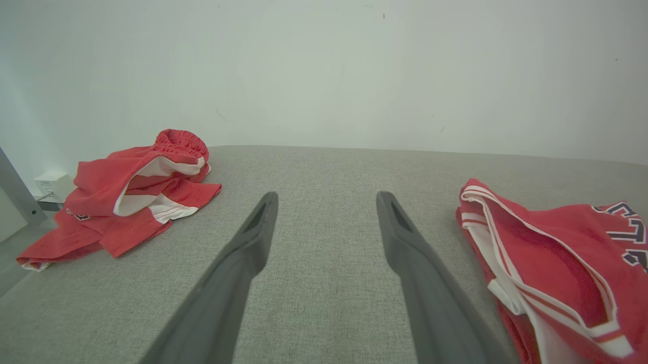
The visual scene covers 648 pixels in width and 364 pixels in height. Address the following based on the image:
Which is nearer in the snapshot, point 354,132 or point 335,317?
point 335,317

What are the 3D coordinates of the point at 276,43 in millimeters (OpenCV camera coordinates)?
(-106, -336, 539)

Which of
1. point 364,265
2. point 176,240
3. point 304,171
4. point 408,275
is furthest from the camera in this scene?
point 304,171

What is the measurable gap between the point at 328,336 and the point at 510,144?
2.306ft

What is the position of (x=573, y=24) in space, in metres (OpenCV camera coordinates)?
(0.547, -0.369, 0.490)

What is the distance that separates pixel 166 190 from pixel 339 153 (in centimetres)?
27.6

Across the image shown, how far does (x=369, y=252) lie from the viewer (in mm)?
240

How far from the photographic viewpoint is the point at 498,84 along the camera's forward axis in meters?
0.559

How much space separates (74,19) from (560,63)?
1.134 m

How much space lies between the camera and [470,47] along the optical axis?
526 mm

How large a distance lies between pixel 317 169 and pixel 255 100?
332 mm

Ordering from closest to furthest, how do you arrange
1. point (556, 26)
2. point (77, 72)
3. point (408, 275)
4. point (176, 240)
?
point (408, 275) < point (176, 240) < point (556, 26) < point (77, 72)

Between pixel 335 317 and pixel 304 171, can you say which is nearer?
pixel 335 317

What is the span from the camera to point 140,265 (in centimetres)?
23.1

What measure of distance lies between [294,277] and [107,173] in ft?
0.674

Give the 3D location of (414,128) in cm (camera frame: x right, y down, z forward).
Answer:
(23.1, -16.5, 61.9)

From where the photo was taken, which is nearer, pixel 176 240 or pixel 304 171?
pixel 176 240

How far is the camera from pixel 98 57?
562mm

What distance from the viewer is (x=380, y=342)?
0.586ft

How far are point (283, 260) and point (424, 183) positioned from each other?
0.227 m

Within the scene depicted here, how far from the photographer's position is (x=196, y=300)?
6.0cm

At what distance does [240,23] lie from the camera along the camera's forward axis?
1.713 feet

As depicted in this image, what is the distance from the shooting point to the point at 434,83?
566 millimetres
